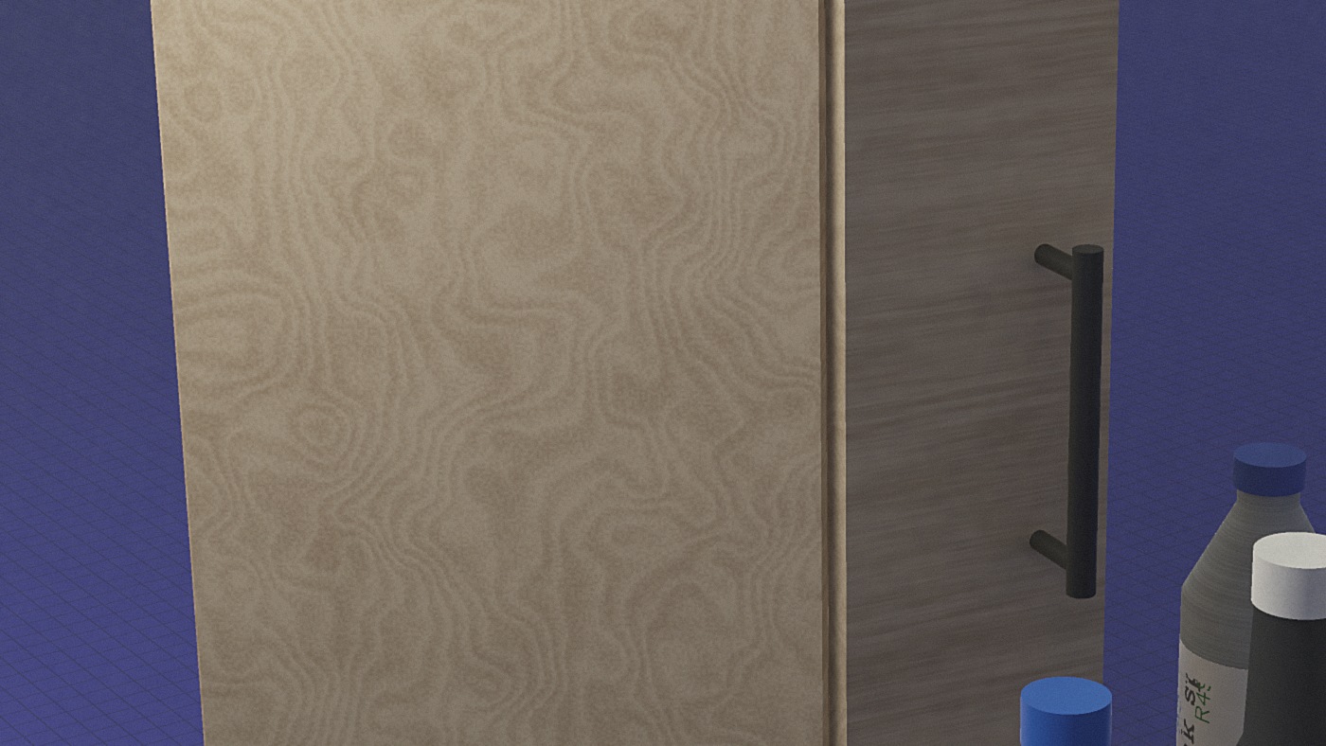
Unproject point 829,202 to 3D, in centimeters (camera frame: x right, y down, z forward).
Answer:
(5.8, -6.0, 116.0)

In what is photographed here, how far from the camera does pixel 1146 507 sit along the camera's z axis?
1893 millimetres

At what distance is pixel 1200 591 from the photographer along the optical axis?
139.1 cm

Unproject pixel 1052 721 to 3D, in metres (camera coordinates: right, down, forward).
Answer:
(0.128, 0.114, 1.089)

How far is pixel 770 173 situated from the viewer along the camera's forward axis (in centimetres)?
115.3

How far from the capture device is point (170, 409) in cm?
208.9

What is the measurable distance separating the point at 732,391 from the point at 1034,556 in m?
0.14

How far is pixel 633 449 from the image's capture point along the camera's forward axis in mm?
1194

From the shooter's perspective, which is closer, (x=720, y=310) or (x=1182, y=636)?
(x=720, y=310)

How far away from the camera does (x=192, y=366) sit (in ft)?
3.98

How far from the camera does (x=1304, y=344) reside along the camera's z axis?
2.16m

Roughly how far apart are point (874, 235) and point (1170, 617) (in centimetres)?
64.1

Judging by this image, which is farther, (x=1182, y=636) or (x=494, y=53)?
(x=1182, y=636)

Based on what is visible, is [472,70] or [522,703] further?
[522,703]

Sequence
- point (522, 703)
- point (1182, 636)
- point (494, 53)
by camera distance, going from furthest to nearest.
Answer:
1. point (1182, 636)
2. point (522, 703)
3. point (494, 53)

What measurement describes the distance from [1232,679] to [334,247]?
0.44 meters

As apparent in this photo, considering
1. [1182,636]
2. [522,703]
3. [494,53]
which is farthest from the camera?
[1182,636]

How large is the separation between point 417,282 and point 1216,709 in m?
0.42

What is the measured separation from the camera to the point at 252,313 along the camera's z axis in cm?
120.1

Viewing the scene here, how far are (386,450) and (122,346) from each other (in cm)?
103.5

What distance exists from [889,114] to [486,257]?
152 millimetres

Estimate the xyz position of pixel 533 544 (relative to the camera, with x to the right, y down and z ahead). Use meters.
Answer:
(-0.047, 0.063, 1.213)

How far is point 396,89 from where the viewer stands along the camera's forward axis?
1.17 meters
